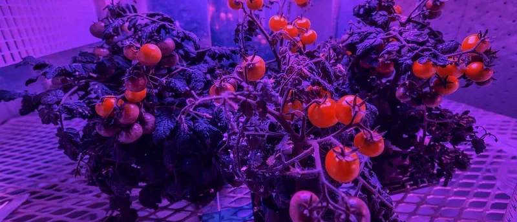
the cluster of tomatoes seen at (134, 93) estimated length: 3.8 in
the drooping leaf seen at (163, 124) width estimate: 0.8 in
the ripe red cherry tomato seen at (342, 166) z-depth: 8.4 in
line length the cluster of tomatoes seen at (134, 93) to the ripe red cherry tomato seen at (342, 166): 8.4 in
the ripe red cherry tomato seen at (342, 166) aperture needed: 0.9 in
